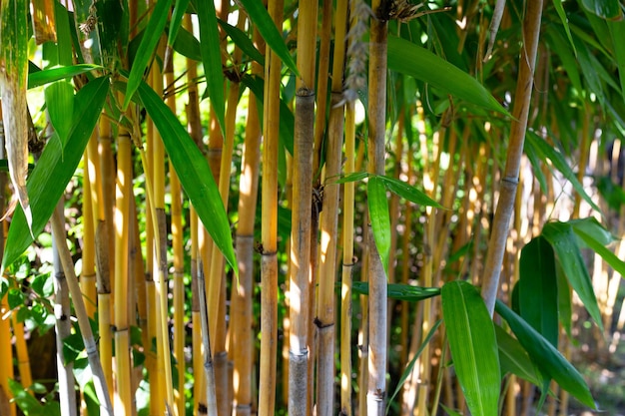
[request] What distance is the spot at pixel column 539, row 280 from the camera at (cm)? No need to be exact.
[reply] Roughly 140 centimeters from the viewpoint.
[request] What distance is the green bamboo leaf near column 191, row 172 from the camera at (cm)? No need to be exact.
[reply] Roughly 100 centimeters from the viewpoint.
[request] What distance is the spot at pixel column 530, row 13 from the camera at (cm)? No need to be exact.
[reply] Roughly 118 centimeters from the viewpoint.
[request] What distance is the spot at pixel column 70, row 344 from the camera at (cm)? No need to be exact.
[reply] Roughly 128 centimeters from the viewpoint.
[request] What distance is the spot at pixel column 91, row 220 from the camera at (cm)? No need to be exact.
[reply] Roughly 126 centimeters from the viewpoint.
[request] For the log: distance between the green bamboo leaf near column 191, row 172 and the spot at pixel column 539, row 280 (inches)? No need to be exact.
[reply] Looks like 25 inches.
